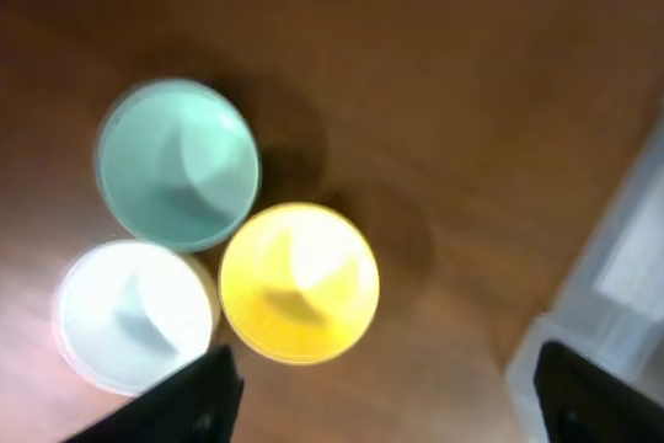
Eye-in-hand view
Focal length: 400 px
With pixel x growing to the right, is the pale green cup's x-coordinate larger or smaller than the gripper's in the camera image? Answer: smaller
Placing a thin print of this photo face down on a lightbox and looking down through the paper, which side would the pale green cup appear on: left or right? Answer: right
